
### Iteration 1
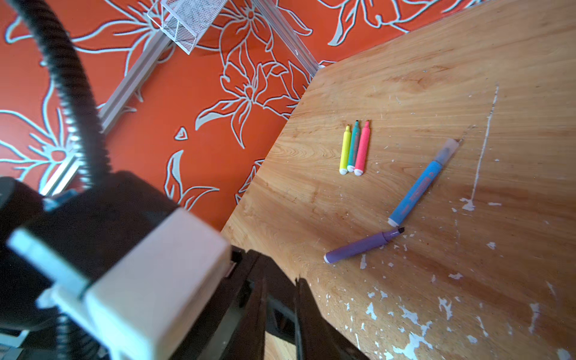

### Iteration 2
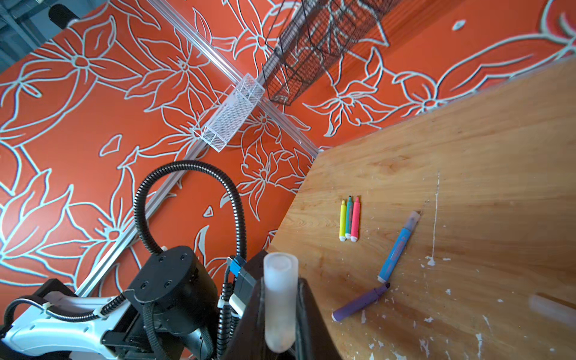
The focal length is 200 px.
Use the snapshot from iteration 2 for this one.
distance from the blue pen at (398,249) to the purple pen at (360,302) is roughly 109 mm
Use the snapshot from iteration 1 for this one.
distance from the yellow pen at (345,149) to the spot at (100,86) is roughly 626 mm
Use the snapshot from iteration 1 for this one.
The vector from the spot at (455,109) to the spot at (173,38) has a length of 640 mm.
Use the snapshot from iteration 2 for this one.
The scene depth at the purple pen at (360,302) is 352 mm.
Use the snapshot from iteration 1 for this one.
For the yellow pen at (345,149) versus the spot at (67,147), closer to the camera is the yellow pen at (345,149).
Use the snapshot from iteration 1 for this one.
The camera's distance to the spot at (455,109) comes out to 300 mm.
